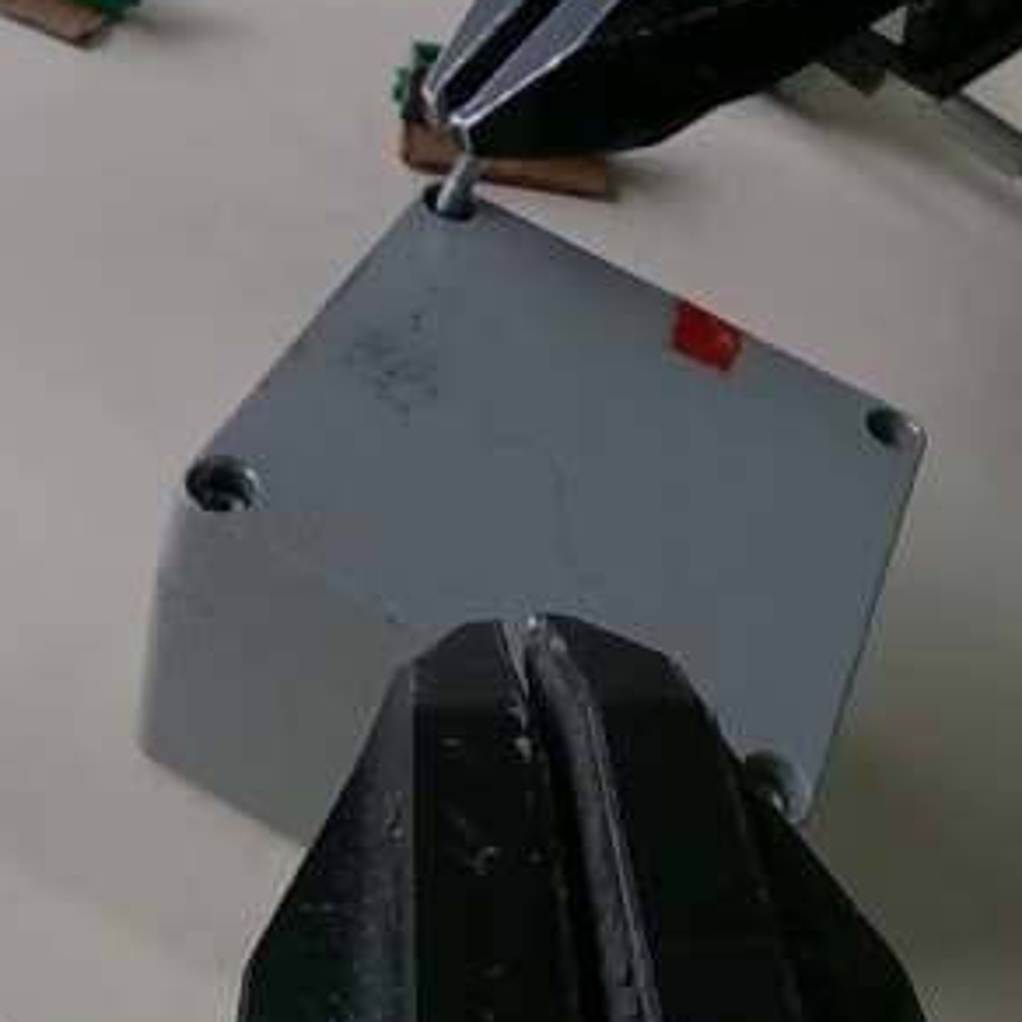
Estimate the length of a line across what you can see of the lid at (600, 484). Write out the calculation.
Actual span ≈ 7.8 cm
Endpoints: (265, 382), (884, 571)
Span in the image = √((884 - 265)² + (571 - 382)²) = 647 px
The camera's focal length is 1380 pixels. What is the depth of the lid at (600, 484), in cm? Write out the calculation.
Distance from the camera = focal length · actual span / span in the image = 1380 · 7.8 / 647 = 16.6 cm
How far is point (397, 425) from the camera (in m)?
0.163
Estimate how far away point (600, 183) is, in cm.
29.1
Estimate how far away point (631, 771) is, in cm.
7.1
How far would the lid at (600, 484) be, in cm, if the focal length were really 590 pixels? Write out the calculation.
Distance from the camera = focal length · actual span / span in the image = 590 · 7.8 / 647 = 7.1 cm
